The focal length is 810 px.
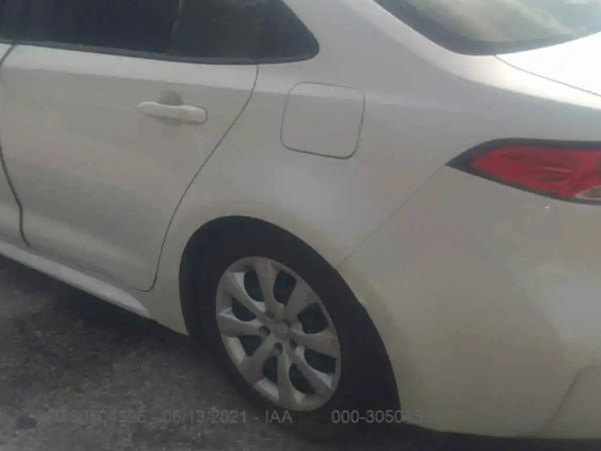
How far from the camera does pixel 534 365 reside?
196 centimetres

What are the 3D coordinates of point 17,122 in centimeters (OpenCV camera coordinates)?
(-101, -37, 293)

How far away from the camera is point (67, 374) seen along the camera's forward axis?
296 centimetres

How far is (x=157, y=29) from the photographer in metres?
2.57

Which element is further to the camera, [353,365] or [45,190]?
[45,190]

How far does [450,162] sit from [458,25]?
0.40 m

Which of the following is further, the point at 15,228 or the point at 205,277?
the point at 15,228

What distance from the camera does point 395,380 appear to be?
223cm

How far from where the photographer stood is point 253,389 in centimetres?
264

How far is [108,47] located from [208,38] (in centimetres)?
43

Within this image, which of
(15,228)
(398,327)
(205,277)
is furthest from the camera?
(15,228)

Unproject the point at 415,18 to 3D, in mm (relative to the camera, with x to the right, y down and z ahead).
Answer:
(298, -536, 2089)

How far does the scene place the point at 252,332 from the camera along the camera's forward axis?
2532 millimetres

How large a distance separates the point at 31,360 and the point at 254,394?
93 centimetres

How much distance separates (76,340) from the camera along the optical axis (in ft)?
10.4

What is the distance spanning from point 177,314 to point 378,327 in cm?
84

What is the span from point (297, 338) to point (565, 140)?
1.00 metres

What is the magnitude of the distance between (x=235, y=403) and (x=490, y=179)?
4.35 feet

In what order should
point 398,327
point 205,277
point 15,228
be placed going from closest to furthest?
1. point 398,327
2. point 205,277
3. point 15,228

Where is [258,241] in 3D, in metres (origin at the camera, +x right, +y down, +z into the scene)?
(-0.12, 0.05, 2.35)

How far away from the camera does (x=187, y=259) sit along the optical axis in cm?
259

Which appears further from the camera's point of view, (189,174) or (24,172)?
(24,172)

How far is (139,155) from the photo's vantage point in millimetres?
2576
